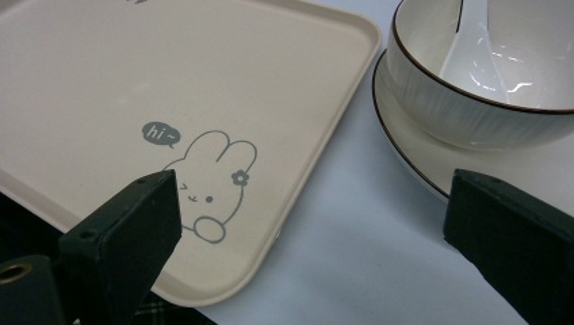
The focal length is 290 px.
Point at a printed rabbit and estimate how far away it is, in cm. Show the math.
Position in the image: (210, 186)
Edge pixels: (187, 229), (224, 132)
Size in pixels = √((224 − 187)² + (229 − 132)²) = 104 px
Physical size ≈ 7.0 cm
Depth = focal length × physical size / size in pixels = 290 × 7.0 / 104 = 19.5 cm
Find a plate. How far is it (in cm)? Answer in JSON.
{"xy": [432, 168], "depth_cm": 17.8}
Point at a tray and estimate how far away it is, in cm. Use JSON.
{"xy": [203, 75], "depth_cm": 23.8}
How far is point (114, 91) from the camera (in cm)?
23.4
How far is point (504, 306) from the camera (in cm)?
14.2
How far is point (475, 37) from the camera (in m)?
0.180
